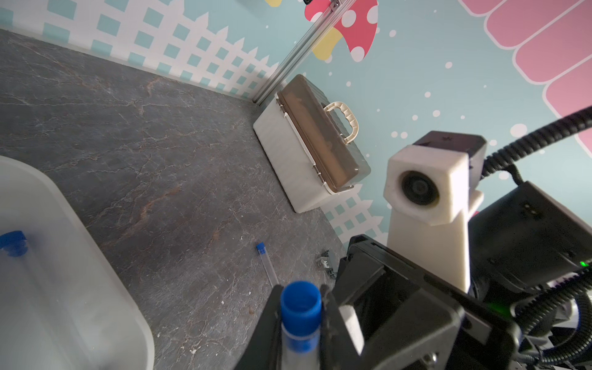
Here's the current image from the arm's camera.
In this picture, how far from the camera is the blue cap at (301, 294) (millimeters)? 77 millimeters
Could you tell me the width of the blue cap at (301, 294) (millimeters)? 14 millimeters
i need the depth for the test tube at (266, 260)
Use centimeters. 41.0 centimeters
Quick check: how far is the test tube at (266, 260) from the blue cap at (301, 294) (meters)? 0.356 meters
